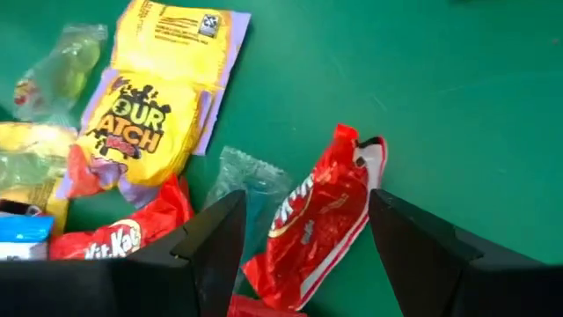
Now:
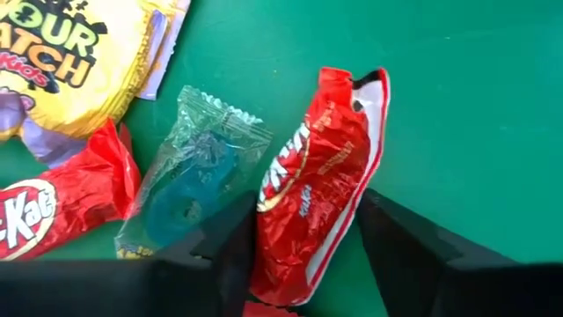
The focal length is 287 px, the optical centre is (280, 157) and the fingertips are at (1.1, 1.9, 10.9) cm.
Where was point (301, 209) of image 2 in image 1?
[303, 239]
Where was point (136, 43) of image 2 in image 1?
[190, 116]
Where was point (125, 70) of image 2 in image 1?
[183, 137]
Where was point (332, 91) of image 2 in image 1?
[338, 150]
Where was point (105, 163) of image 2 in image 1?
[171, 207]
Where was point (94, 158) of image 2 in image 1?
[164, 203]
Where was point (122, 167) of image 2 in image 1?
[182, 210]
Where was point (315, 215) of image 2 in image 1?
[314, 244]
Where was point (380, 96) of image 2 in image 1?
[380, 155]
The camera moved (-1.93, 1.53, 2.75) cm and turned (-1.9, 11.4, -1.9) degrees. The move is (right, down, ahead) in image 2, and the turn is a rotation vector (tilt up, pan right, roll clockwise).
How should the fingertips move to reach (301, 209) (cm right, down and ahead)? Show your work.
Same point in image 1: (303, 239)
Lens distortion: small
Corrected for the turn = (303, 239) rotated by (1.9, -11.4, 1.9) degrees = (243, 229)
Parallax in x = 243 - 301 = -58 px
Pixels from centre = 243 - 280 = -37 px
Depth = (focal length * move right - pixels from centre * move ahead) / parallax = (287 * (-1.93) - (-37) * 2.75) / (-58) = (-553.91 - (-101.75)) / (-58) = -452.16 / (-58) = 7.8 cm
Right of the camera = (x - centre x) * depth / focal length = (301 - 280) * 7.8 / 287 = 0.6 cm
Down from the camera = (y - centre y) * depth / focal length = (209 - 157) * 7.8 / 287 = 1.4 cm
Offset = (right, down, depth) - fingertips = (0.6, 1.4, 7.8) - (1.1, 1.9, 10.9) = (-0.5, -0.5, -3.1) cm
Between the fingers? maybe
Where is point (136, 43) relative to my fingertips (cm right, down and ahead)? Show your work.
Same point in image 1: (190, 116)
Lens distortion: small
Corrected for the turn = (190, 116) rotated by (1.9, -11.4, 1.9) degrees = (123, 98)
Parallax in y = 98 - 43 = 55 px
Pixels from centre = 98 - 157 = -59 px
Depth = (focal length * move down - pixels from centre * move ahead) / parallax = (287 * 1.53 - (-59) * 2.75) / 55 = (439.11 - (-162.25)) / 55 = 601.36 / 55 = 10.9 cm
Right of the camera = (x - centre x) * depth / focal length = (136 - 280) * 10.9 / 287 = -5.5 cm
Down from the camera = (y - centre y) * depth / focal length = (43 - 157) * 10.9 / 287 = -4.3 cm
Offset = (right, down, depth) - fingertips = (-5.5, -4.3, 10.9) - (1.1, 1.9, 10.9) = (-6.6, -6.2, 0.0) cm
Between the fingers? no
